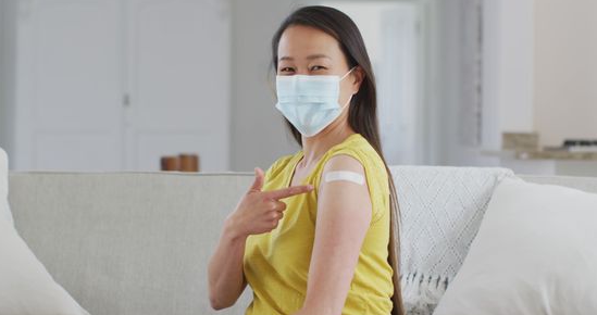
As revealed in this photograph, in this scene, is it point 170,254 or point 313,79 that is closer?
point 313,79

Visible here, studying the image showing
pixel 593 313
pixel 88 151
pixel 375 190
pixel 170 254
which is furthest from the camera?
pixel 88 151

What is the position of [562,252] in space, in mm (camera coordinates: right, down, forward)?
(526, 189, 2059)

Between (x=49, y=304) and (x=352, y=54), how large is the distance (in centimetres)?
99

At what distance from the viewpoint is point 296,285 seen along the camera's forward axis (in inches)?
59.6

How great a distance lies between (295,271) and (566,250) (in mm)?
767

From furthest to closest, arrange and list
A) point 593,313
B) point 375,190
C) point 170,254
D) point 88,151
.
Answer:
point 88,151 → point 170,254 → point 593,313 → point 375,190

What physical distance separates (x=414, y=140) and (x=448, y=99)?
545mm

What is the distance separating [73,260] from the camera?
2.37m

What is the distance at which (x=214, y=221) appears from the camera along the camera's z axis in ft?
7.84

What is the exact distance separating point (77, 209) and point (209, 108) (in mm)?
4810

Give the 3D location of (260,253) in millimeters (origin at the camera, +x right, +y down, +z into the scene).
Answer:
(-58, 147, 1578)

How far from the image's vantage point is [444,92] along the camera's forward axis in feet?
26.7

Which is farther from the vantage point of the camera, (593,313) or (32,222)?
(32,222)

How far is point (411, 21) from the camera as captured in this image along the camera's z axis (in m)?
8.73

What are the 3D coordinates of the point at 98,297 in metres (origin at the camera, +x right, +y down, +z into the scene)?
(-0.45, 0.32, 2.34)

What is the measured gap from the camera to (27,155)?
721 centimetres

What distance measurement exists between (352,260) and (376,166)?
165 mm

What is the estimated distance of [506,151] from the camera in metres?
5.36

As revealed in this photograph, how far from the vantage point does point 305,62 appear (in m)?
1.57

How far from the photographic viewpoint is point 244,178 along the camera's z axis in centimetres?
244

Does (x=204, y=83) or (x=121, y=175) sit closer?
(x=121, y=175)

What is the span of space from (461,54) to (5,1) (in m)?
3.39
